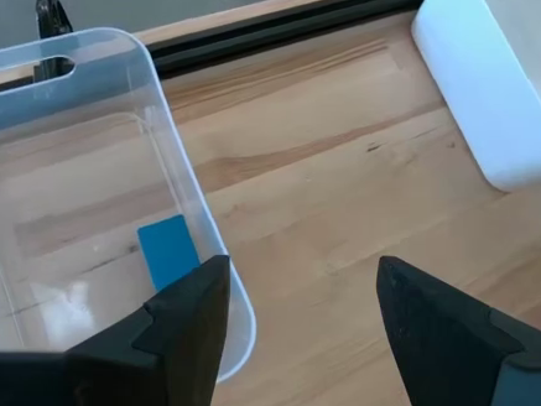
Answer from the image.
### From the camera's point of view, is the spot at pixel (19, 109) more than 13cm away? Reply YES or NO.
YES

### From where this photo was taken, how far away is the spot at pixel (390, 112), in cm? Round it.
33cm

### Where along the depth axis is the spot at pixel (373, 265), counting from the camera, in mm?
298mm

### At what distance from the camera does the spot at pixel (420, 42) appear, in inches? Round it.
14in

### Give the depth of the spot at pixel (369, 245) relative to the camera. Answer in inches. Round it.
12in

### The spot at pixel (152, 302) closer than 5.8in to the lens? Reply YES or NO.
YES

